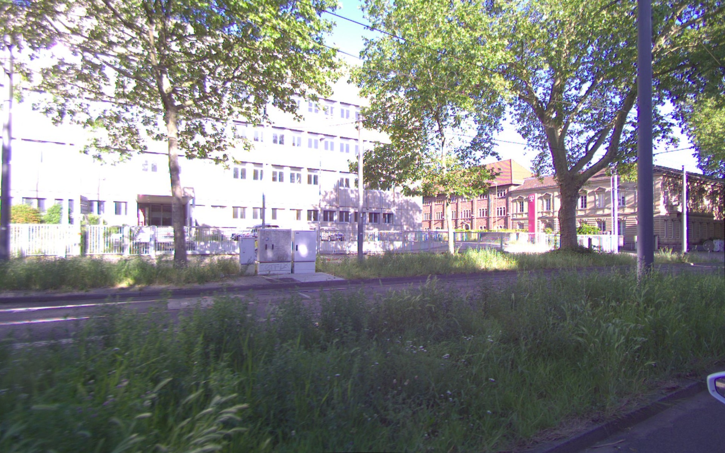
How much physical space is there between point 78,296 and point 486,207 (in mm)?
75129

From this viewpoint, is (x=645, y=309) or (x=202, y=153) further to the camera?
(x=202, y=153)

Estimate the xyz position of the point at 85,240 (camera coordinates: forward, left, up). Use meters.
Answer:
(23.95, 18.03, -0.70)

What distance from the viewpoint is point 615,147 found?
24.2 meters

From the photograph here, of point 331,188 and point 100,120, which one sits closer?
point 100,120

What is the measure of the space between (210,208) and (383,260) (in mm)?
34533

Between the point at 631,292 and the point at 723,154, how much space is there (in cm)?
5559

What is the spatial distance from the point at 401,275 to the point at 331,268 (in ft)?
8.25

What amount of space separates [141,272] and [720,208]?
3266 inches

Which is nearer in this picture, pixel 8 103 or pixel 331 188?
pixel 8 103

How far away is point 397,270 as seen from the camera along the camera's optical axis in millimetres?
13327

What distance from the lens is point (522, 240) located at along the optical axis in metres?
43.4

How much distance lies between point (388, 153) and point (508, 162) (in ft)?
217

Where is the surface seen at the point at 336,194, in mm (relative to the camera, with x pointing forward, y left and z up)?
(50847, 3966, 4576)

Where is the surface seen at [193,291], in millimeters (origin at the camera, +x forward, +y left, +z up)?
(9528, 4398, -1540)

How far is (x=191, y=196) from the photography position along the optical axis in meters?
34.8

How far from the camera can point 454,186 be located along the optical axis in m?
19.7

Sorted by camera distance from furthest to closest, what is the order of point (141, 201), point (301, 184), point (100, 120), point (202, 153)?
point (301, 184)
point (141, 201)
point (202, 153)
point (100, 120)

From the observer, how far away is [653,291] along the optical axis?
5.01 metres

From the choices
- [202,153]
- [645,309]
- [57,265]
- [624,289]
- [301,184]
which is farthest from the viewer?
[301,184]

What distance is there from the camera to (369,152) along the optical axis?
18364 millimetres

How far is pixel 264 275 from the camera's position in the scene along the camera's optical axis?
11.6m

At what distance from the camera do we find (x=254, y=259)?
1355 cm
